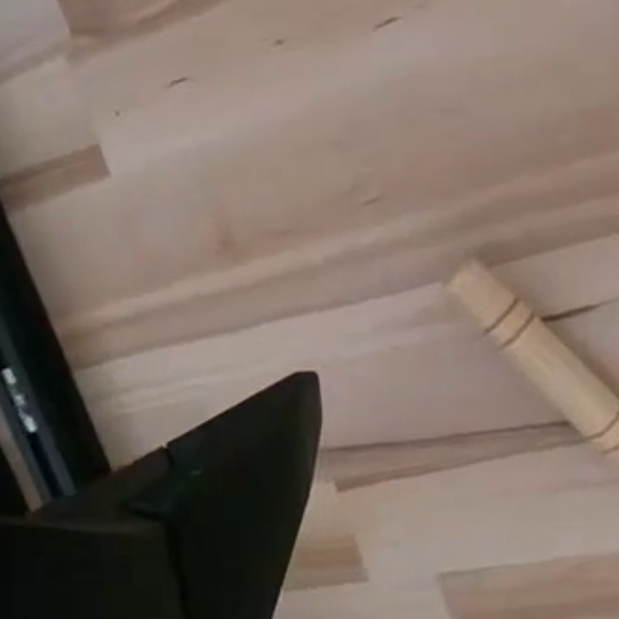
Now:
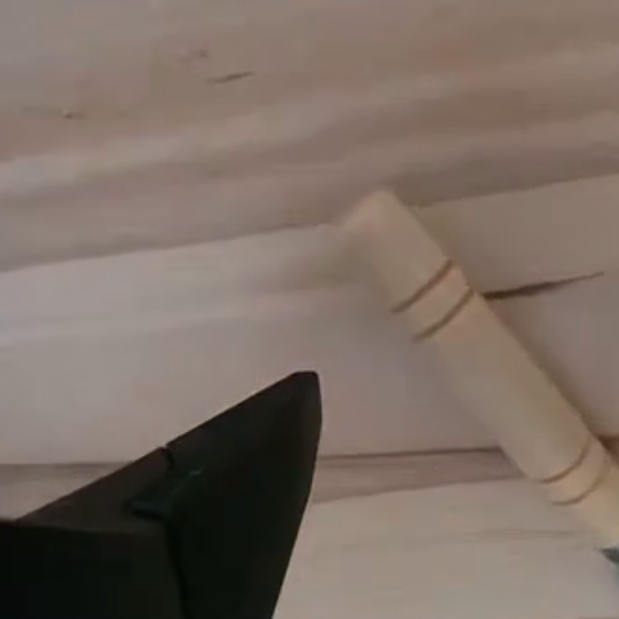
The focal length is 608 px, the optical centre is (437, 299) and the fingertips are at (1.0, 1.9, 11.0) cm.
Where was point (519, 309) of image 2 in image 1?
[567, 325]
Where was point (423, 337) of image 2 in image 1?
[502, 349]
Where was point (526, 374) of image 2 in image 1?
[573, 367]
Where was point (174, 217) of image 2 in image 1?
[343, 287]
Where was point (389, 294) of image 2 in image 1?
[479, 323]
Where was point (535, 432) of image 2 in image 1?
[582, 404]
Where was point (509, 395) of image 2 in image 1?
[563, 381]
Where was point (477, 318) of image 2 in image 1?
[538, 334]
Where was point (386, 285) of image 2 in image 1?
[476, 317]
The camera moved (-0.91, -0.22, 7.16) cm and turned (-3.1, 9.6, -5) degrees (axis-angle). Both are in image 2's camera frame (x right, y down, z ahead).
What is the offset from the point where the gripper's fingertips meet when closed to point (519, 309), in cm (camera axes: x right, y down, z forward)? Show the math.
Same point in image 1: (567, 325)
Lens distortion: small
Corrected for the turn = (567, 325) rotated by (3.1, -9.6, 5) degrees = (462, 298)
Parallax in x = 462 − 519 = -57 px
Pixels from centre = 462 − 437 = 25 px
Depth = (focal length × move right − pixels from centre × move ahead) ÷ parallax = (608 × (-0.91) − 25 × 7.16) ÷ (-57) = (-553.28 − 179) ÷ (-57) = -732.28 ÷ (-57) = 12.8 cm
Right of the camera = (x − centre x) × depth ÷ focal length = (519 − 437) × 12.8 ÷ 608 = 1.7 cm
Down from the camera = (y − centre y) × depth ÷ focal length = (309 − 299) × 12.8 ÷ 608 = 0.2 cm
From the fingertips = (right, down, depth) − fingertips = (1.7, 0.2, 12.8) − (1.0, 1.9, 11.0) = (0.7, -1.7, 1.8) cm
Would the fingertips close on that exact spot? no
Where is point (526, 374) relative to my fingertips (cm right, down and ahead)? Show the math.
Same point in image 1: (573, 367)
Lens distortion: small
Corrected for the turn = (573, 367) rotated by (3.1, -9.6, 5) degrees = (464, 340)
Parallax in x = 464 − 526 = -62 px
Pixels from centre = 464 − 437 = 27 px
Depth = (focal length × move right − pixels from centre × move ahead) ÷ parallax = (608 × (-0.91) − 27 × 7.16) ÷ (-62) = (-553.28 − 193.32) ÷ (-62) = -746.6 ÷ (-62) = 12.0 cm
Right of the camera = (x − centre x) × depth ÷ focal length = (526 − 437) × 12.0 ÷ 608 = 1.8 cm
Down from the camera = (y − centre y) × depth ÷ focal length = (374 − 299) × 12.0 ÷ 608 = 1.5 cm
From the fingertips = (right, down, depth) − fingertips = (1.8, 1.5, 12.0) − (1.0, 1.9, 11.0) = (0.8, -0.4, 1.0) cm
Would the fingertips close on that exact spot? maybe
